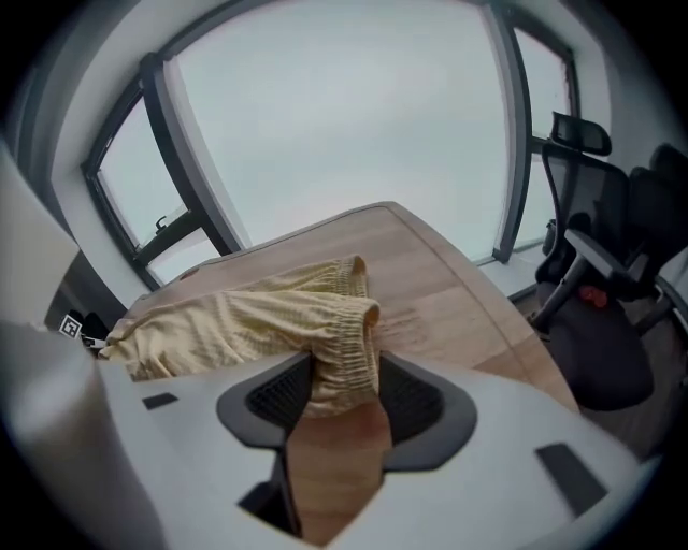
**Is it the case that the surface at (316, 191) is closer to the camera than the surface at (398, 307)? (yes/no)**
no

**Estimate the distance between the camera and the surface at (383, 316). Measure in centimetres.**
about 15.1 cm

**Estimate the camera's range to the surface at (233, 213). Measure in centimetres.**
about 69.6 cm

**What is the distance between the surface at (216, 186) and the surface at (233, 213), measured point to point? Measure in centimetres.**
about 15.8 cm

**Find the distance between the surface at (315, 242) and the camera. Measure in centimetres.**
about 31.6 cm

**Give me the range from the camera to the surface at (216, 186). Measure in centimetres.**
about 60.0 cm

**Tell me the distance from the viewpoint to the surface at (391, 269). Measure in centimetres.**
about 19.9 cm

